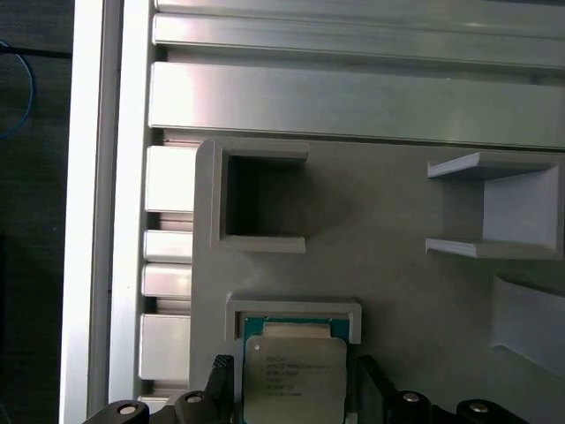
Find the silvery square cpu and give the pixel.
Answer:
(295, 375)

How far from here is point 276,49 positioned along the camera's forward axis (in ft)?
0.54

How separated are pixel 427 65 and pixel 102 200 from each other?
0.555 ft

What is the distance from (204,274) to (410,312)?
0.318ft

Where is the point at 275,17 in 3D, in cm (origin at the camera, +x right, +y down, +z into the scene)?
(-0.3, -9.5, 16.5)

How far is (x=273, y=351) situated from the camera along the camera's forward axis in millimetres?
144

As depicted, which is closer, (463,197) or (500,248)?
(500,248)

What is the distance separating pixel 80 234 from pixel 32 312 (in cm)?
107.0

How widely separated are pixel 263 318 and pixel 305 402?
0.04m

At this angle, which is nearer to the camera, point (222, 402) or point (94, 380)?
point (222, 402)

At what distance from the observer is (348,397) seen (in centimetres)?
15.0

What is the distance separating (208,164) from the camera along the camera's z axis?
0.521 feet

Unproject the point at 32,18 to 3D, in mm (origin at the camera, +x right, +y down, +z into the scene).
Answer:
(-720, -567, 993)

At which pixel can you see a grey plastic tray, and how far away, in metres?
[380,275], 0.162 metres

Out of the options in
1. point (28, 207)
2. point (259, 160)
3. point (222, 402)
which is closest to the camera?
point (222, 402)

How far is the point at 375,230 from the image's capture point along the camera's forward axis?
6.35 inches

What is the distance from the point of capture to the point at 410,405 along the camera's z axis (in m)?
0.10

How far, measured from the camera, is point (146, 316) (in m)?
0.17

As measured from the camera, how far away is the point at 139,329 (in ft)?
0.55
